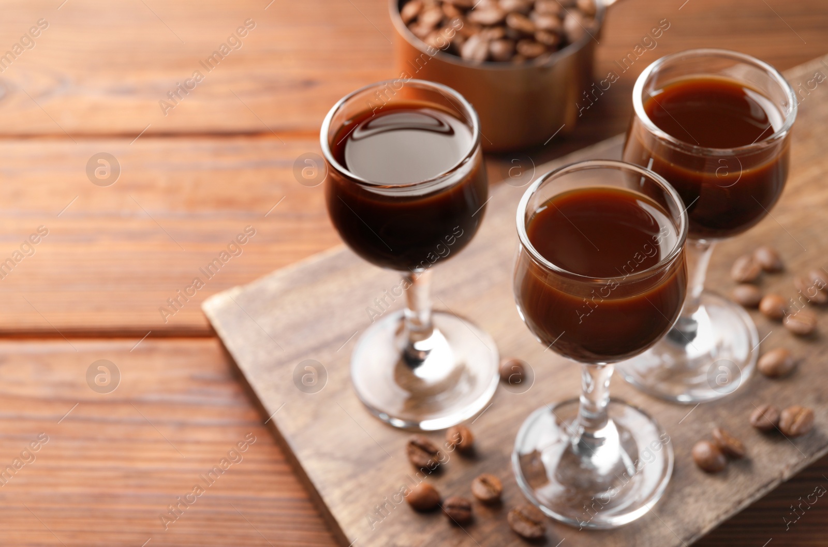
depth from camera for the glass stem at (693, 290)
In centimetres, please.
Roughly 41.3 centimetres.
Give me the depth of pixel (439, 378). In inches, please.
About 16.2 inches.
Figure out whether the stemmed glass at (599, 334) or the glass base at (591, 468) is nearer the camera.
The nearer one is the stemmed glass.
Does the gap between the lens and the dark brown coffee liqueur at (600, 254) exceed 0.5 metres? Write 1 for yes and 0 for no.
0
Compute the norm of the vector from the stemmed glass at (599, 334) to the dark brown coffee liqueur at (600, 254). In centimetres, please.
My estimate is 2.2 centimetres.
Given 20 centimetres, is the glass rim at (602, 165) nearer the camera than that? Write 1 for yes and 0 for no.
0
